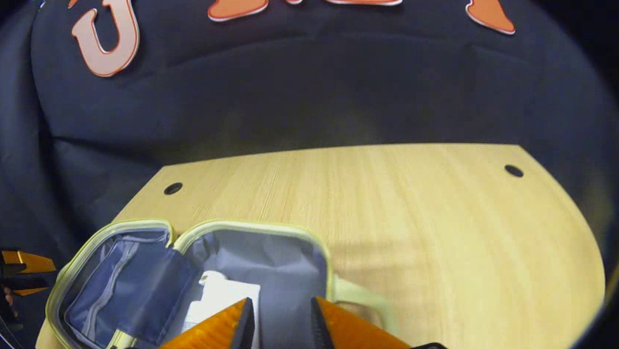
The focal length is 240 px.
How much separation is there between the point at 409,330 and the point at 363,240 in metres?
0.16

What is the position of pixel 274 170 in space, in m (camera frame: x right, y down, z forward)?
(-0.078, -0.010, 0.534)

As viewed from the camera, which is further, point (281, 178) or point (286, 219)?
point (281, 178)

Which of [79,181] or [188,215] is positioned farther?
[79,181]

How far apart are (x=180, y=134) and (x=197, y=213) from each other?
0.852 feet

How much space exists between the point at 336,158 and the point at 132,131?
56.8cm

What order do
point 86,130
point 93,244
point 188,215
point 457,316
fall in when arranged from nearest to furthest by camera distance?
point 457,316 → point 93,244 → point 188,215 → point 86,130

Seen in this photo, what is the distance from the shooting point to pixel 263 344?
0.651 ft

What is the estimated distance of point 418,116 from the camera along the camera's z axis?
482mm

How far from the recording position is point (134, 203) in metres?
0.51

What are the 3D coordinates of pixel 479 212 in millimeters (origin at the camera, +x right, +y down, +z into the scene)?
(308, 64, 339)

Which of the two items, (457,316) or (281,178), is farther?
(281,178)

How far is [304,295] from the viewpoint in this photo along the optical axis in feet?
0.84

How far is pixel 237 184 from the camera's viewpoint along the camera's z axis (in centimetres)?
50.7

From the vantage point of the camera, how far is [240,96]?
0.48 m

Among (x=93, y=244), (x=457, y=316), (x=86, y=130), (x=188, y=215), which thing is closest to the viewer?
(x=457, y=316)

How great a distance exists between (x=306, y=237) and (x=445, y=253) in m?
0.21

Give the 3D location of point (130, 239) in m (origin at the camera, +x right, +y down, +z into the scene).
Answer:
(-0.312, 0.123, 0.315)

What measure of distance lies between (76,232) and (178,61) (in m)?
0.87

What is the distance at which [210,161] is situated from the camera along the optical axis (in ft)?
2.04

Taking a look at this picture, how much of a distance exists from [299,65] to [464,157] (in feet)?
1.44

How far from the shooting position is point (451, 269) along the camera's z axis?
10.23 inches

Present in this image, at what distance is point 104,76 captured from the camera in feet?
1.30
